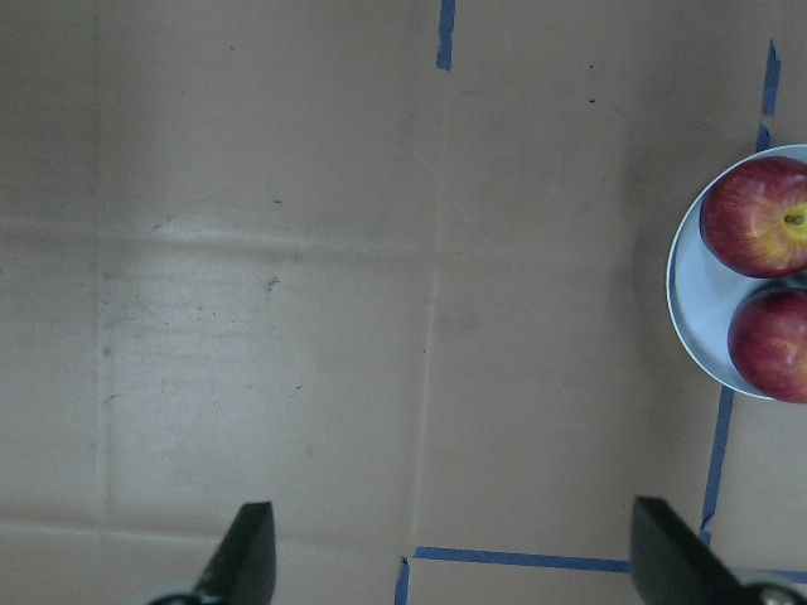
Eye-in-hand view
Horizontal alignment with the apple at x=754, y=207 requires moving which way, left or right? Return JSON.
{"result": "right"}
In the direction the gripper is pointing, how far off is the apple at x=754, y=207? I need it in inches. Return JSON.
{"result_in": 8.4}
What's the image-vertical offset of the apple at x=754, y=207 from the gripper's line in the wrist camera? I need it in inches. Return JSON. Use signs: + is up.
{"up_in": 3.8}
